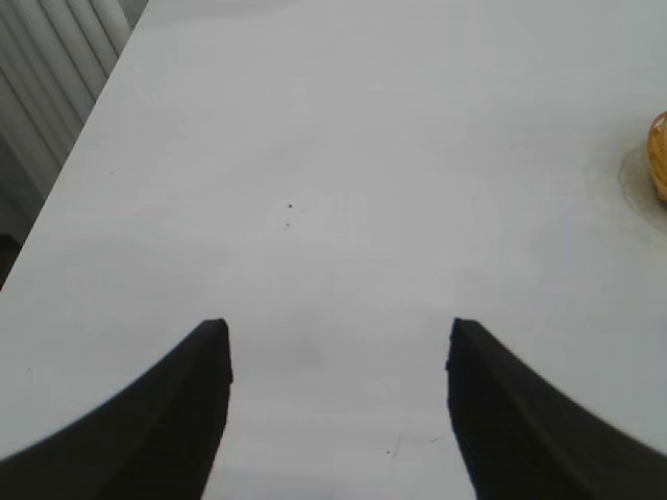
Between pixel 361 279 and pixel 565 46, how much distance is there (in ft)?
1.20

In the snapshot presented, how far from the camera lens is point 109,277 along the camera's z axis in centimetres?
42.5

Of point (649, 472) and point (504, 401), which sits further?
point (504, 401)

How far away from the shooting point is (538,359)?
0.37 meters

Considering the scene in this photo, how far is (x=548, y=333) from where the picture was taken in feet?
1.26

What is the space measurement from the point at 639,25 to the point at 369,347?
48.3cm

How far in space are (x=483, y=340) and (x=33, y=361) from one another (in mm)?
379

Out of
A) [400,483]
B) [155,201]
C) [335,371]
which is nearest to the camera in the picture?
[400,483]

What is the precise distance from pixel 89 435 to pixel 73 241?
41.8 cm

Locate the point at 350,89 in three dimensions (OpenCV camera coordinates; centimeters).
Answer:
(1.0, -14.9, 55.2)

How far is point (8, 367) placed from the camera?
15.20 inches

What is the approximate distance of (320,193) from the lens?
467 millimetres

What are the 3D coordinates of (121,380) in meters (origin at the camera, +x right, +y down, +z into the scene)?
(-0.153, 0.102, 0.376)

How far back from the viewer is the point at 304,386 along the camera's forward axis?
0.37 metres

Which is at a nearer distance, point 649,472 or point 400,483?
point 649,472

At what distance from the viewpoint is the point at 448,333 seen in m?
0.39

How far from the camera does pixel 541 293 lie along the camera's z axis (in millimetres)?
402
